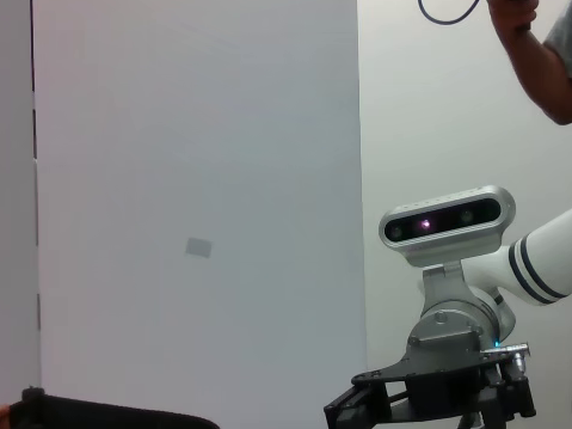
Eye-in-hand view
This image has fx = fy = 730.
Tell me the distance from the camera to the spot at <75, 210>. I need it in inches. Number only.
32.5

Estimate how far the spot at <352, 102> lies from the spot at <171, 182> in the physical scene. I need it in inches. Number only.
8.6

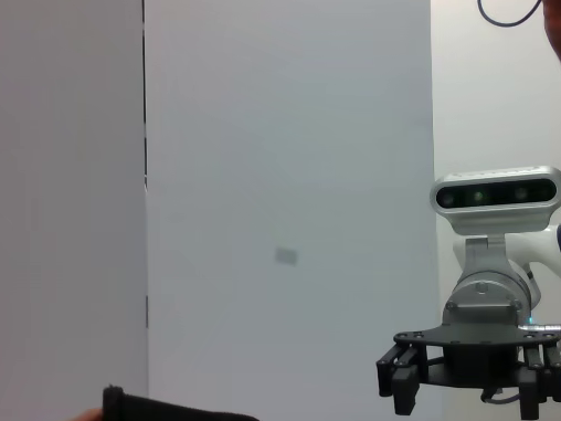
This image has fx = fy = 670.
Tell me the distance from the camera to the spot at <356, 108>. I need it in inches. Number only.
32.0

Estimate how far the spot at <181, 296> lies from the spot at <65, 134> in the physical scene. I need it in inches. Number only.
10.5

